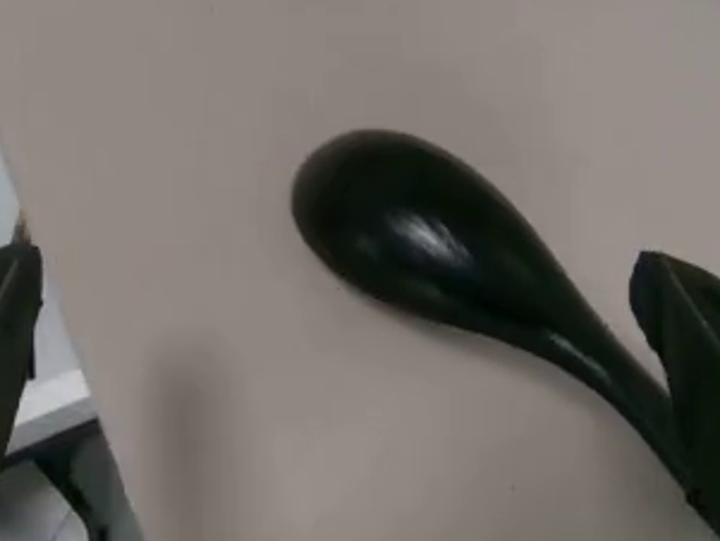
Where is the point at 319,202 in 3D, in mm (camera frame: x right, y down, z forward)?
(-12, -18, 209)

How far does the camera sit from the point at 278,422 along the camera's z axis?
0.695 feet

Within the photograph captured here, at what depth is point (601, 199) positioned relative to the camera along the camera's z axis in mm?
249

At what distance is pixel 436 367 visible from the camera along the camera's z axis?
0.225 meters

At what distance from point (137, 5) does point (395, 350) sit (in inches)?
4.97

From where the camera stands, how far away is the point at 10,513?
717mm

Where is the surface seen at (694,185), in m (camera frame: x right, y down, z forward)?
(0.104, -0.027, 0.258)

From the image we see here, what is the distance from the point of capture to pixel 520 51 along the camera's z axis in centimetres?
25.4

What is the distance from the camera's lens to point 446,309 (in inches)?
8.00

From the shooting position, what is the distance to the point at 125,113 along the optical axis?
0.221m

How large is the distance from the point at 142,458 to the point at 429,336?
0.086m

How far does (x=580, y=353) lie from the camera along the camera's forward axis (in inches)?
7.95

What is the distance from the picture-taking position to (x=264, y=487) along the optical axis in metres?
0.207

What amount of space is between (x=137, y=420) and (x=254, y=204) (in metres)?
0.068

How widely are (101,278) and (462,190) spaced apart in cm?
9.9

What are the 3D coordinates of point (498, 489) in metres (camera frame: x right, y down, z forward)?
(0.038, 0.061, 0.223)

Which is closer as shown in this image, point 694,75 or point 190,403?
point 190,403

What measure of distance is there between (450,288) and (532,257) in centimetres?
2.2

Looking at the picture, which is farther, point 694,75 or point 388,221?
point 694,75

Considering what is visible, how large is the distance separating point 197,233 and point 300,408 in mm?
56
